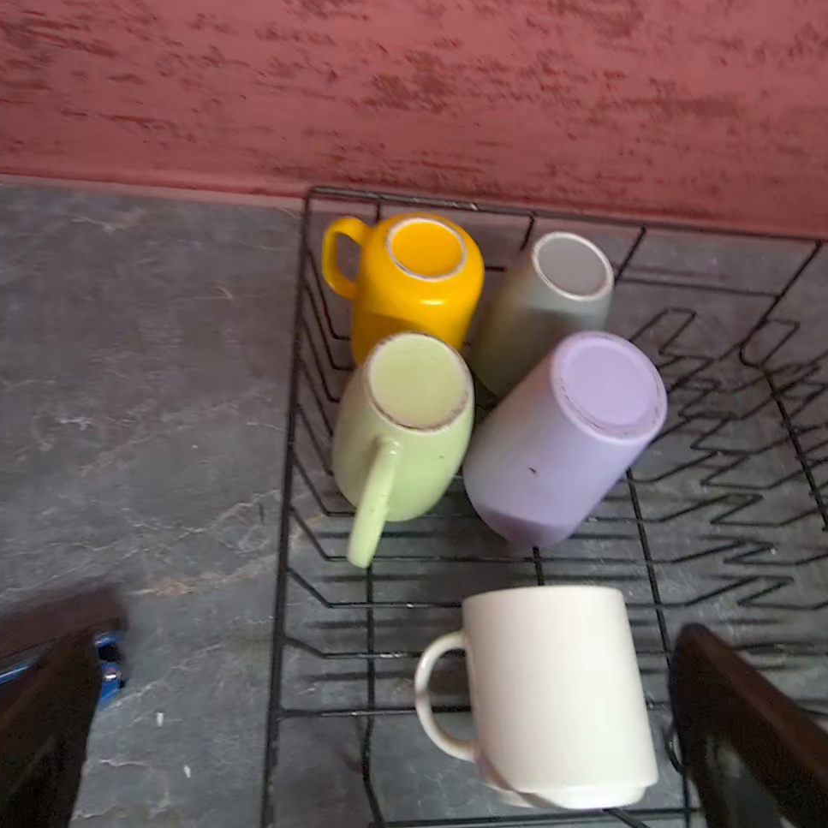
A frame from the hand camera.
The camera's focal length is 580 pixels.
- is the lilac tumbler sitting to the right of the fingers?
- Yes
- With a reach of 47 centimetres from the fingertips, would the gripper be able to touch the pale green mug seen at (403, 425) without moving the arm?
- Yes
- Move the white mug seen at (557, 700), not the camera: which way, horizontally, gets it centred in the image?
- Left
